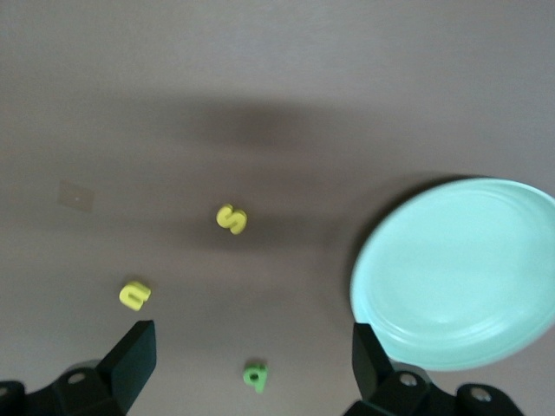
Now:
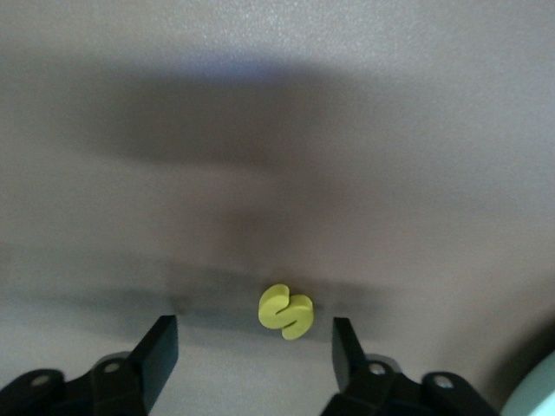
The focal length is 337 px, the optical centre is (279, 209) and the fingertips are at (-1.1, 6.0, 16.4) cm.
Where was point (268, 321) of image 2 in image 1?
[222, 223]
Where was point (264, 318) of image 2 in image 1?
[220, 221]
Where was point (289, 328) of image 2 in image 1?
[234, 227]
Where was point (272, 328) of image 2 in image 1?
[224, 227]
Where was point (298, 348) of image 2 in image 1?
[240, 243]
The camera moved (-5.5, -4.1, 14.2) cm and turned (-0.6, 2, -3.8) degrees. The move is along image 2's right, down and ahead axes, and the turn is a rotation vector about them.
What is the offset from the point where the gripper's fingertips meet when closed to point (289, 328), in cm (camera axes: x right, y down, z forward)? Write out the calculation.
Match in image 1: (234, 227)
Lens distortion: small
With the camera's turn undone = (234, 227) rotated by (0.6, -2, 3.8) degrees = (221, 220)
Shift in y = 220 - 328 = -108 px
Pixels from centre = 220 - 209 = 11 px
Depth = (focal length * move down - pixels from centre * move ahead) / shift = (337 * (-4.1) - 11 * 14.2) / (-108) = (-1381.7 - 156.2) / (-108) = -1537.9 / (-108) = 14.2 cm
Right of the camera = (x - centre x) * depth / focal length = (289 - 279) * 14.2 / 337 = 0.4 cm
Down from the camera = (y - centre y) * depth / focal length = (328 - 209) * 14.2 / 337 = 5.0 cm
Offset = (right, down, depth) - fingertips = (0.4, 5.0, 14.2) - (-1.1, 6.0, 16.4) = (1.5, -1.0, -2.2) cm
If I closed now, would that point be between the fingertips? maybe
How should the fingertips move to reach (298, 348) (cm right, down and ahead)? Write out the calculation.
Match in image 1: (240, 243)
Lens distortion: small
With the camera's turn undone = (240, 243) rotated by (0.6, -2, 3.8) degrees = (226, 237)
Shift in y = 237 - 348 = -111 px
Pixels from centre = 237 - 209 = 28 px
Depth = (focal length * move down - pixels from centre * move ahead) / shift = (337 * (-4.1) - 28 * 14.2) / (-111) = (-1381.7 - 397.6) / (-111) = -1779.3 / (-111) = 16.0 cm
Right of the camera = (x - centre x) * depth / focal length = (298 - 279) * 16.0 / 337 = 0.9 cm
Down from the camera = (y - centre y) * depth / focal length = (348 - 209) * 16.0 / 337 = 6.6 cm
Offset = (right, down, depth) - fingertips = (0.9, 6.6, 16.0) - (-1.1, 6.0, 16.4) = (2.0, 0.6, -0.4) cm
If I closed now, would that point be between the fingertips? yes
